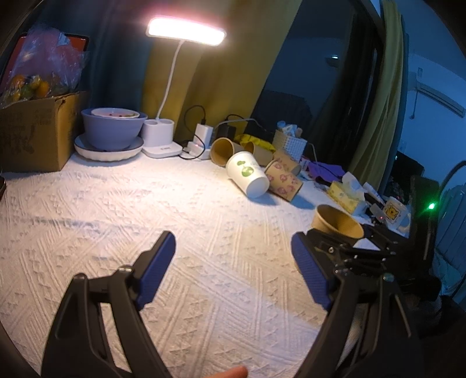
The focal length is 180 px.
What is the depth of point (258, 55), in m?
0.424
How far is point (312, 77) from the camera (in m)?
0.885
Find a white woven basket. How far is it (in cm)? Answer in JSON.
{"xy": [295, 146], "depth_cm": 60.1}
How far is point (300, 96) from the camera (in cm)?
92.8
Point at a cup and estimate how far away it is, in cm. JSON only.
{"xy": [243, 169], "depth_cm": 34.7}
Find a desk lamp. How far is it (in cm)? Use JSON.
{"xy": [157, 131], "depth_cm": 40.3}
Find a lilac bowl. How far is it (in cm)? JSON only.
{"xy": [109, 134], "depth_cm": 28.3}
